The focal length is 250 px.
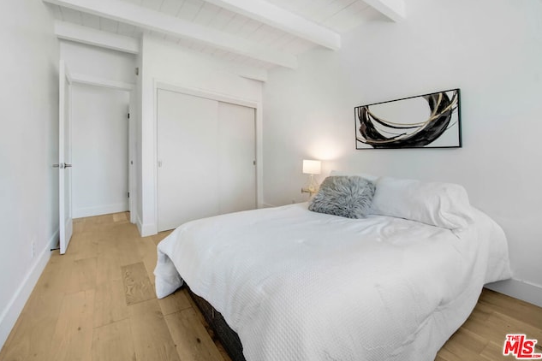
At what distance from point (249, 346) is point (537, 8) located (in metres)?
2.66

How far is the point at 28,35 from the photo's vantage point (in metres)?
1.90

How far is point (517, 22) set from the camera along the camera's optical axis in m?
1.72

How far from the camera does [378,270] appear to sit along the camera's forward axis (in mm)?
1041

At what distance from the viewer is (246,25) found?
2721 millimetres

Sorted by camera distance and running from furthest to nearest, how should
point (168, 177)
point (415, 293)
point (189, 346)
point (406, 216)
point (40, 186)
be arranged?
point (168, 177)
point (40, 186)
point (406, 216)
point (189, 346)
point (415, 293)

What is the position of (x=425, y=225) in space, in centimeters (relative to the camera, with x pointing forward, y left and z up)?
(170, -106, -31)

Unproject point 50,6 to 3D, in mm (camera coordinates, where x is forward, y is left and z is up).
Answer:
(2450, 2192, 1736)

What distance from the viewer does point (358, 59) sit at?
8.87 ft

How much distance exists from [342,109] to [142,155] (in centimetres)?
250

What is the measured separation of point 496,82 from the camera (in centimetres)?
182

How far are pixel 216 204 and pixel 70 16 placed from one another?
2.75 m

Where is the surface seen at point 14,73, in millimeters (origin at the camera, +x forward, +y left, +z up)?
(1627, 1694, 712)

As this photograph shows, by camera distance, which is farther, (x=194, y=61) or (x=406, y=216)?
(x=194, y=61)

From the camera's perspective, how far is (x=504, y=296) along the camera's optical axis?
184 centimetres

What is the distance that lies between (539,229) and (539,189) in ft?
0.92

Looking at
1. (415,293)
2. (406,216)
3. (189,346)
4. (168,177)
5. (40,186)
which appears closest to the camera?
(415,293)

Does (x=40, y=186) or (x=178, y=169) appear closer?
(x=40, y=186)

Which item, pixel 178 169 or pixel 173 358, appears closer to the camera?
pixel 173 358

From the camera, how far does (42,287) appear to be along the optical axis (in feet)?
6.19

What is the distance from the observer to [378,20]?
98.7 inches

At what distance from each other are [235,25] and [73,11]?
5.44ft

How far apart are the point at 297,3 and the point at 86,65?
279 cm
